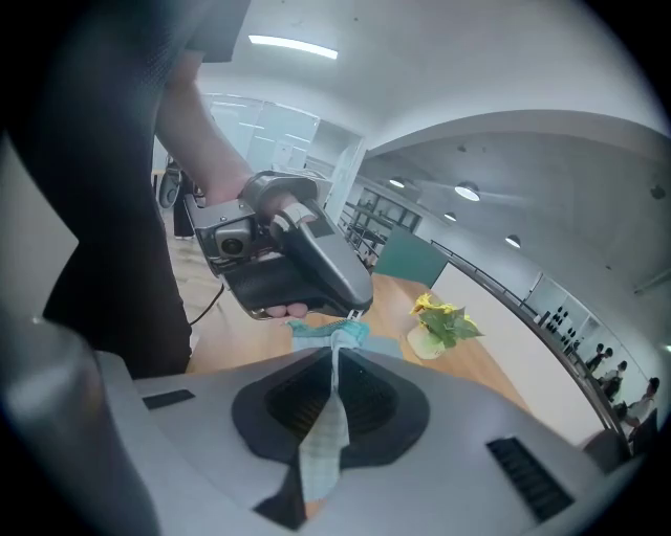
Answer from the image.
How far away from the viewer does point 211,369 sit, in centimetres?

20 cm

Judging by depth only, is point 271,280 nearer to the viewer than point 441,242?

Yep

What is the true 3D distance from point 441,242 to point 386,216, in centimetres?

214 cm

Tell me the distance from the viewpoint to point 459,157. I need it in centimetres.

248 cm

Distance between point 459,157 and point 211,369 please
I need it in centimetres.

446 cm

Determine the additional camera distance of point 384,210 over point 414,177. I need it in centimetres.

83 cm

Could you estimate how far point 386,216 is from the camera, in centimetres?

506 cm

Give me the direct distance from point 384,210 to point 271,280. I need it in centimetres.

551 cm

